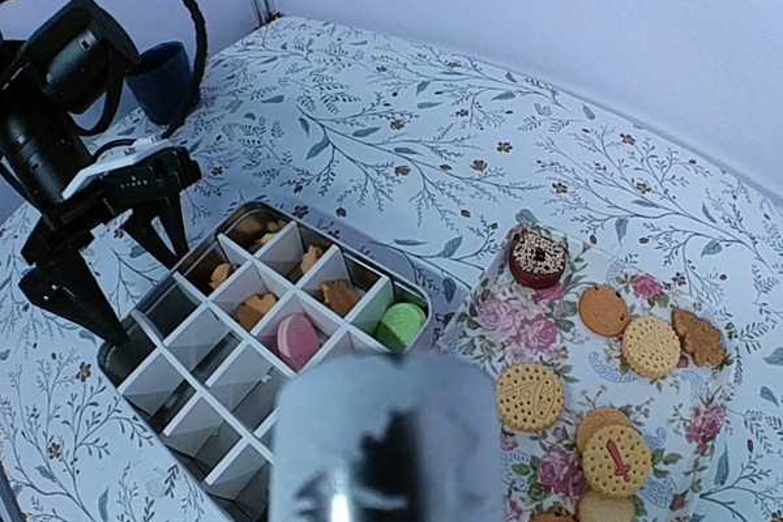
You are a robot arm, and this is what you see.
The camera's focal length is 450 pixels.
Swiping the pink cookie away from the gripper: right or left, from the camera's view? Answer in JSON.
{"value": "left"}
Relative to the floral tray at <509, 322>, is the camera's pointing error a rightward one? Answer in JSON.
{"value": "no"}
